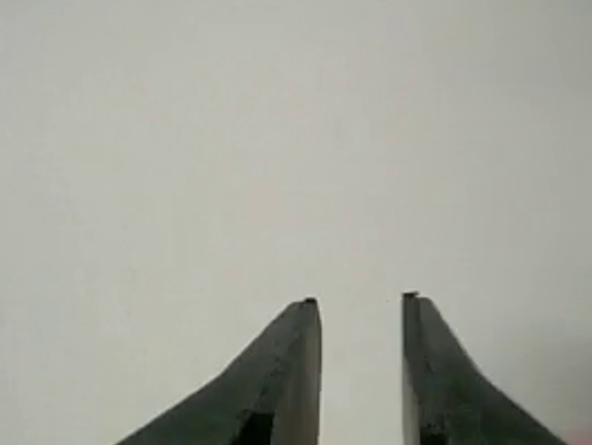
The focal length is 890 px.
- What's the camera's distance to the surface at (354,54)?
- Maybe 31.5 centimeters.
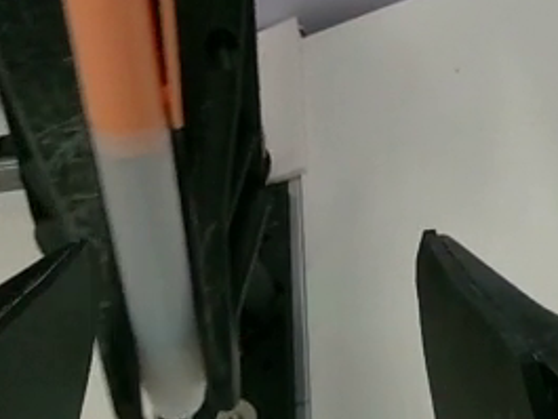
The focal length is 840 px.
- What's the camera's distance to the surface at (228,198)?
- Maybe 19.1 centimeters.
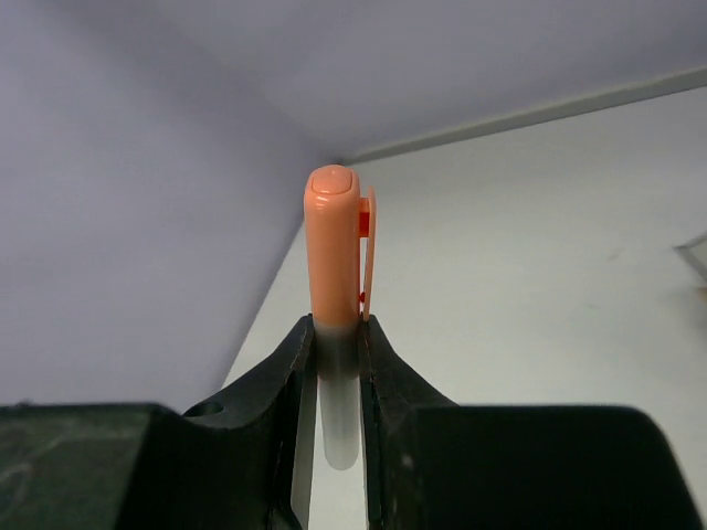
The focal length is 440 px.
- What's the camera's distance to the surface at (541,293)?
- Maybe 44.1 centimeters.
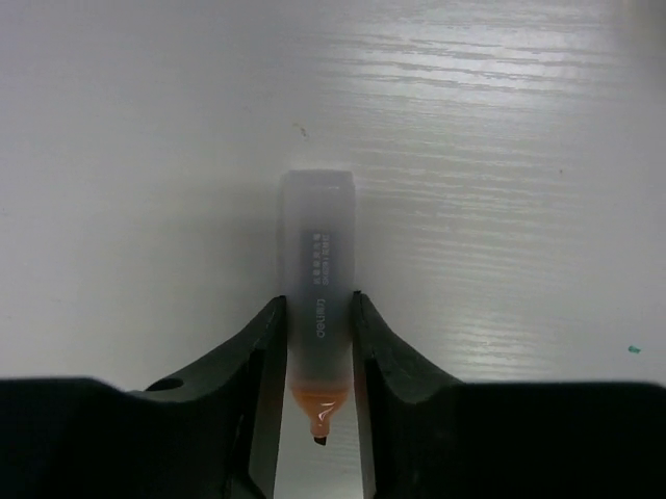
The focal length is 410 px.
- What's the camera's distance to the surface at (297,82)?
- Maybe 13.4 centimeters.
